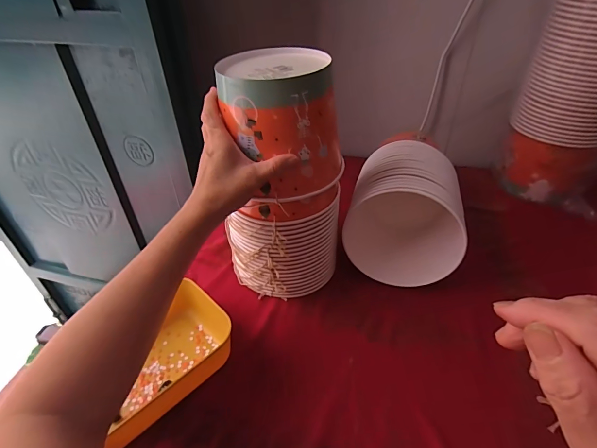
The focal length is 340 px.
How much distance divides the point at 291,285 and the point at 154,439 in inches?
9.39

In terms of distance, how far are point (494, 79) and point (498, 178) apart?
0.202 meters

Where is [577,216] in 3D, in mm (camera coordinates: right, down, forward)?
(526, -14, 651)

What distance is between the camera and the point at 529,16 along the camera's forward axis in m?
0.624

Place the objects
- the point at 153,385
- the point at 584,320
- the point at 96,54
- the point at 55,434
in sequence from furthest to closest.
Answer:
1. the point at 96,54
2. the point at 153,385
3. the point at 55,434
4. the point at 584,320

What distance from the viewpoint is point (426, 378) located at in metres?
0.414

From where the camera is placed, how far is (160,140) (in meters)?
0.661

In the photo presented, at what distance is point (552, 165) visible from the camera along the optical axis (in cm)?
63.7

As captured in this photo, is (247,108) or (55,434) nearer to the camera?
(55,434)

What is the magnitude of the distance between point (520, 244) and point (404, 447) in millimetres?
417

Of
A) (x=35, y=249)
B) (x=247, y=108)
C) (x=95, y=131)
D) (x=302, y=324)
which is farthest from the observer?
(x=35, y=249)

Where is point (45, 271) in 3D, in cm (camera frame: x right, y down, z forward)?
(-82.0, 15.5, 111.5)

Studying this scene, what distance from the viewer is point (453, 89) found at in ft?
2.447

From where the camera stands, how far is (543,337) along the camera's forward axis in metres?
0.158

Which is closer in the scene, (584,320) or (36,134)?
(584,320)

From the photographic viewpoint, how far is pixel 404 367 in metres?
0.427

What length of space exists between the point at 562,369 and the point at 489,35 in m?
0.723

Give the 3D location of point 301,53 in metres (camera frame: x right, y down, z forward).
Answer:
(0.003, -0.212, 0.429)

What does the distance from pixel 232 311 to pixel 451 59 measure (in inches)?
25.91

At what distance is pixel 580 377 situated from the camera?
0.482 ft

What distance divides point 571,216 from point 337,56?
22.61 inches

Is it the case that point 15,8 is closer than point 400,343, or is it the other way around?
point 400,343

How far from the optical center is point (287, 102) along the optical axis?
0.354m
